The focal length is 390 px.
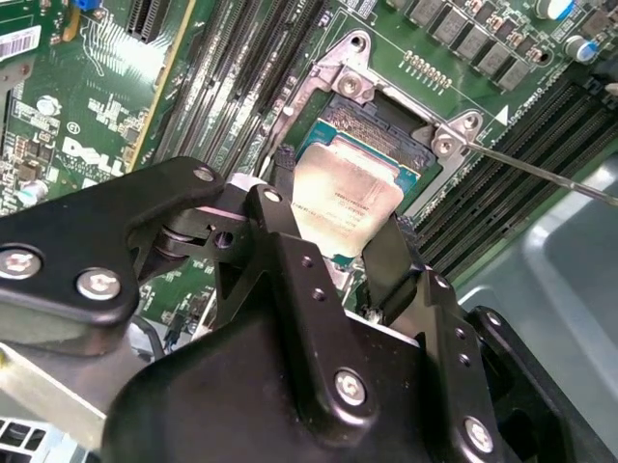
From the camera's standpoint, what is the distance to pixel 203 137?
6.18 inches

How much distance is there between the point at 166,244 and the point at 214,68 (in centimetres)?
7.7

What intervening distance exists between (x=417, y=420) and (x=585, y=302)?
12.0 cm

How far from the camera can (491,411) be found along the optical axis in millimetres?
75

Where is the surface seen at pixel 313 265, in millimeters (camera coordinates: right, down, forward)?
(1, 8, 85)

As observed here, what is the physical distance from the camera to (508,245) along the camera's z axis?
189mm

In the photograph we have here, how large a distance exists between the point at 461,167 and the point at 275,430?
0.468 feet

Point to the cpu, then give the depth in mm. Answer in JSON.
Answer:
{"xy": [350, 192], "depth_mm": 144}

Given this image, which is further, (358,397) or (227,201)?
(227,201)

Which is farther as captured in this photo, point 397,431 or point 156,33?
point 156,33

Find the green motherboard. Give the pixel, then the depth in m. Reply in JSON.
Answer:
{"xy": [88, 126], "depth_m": 0.158}

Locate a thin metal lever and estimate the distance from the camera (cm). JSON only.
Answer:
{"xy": [541, 172], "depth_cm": 11.9}

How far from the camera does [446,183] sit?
17.1cm

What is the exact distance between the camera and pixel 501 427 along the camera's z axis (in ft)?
0.308

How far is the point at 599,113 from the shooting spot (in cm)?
14.7

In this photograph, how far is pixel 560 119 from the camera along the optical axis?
0.149m

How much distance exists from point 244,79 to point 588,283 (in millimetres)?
159

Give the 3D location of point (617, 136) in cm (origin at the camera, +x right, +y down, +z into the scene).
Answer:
(12.6, -3.8, 15.3)

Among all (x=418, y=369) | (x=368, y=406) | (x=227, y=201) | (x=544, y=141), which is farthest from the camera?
(x=544, y=141)

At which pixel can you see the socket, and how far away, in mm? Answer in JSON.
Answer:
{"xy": [382, 126], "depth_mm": 152}

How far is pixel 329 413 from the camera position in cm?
5.7
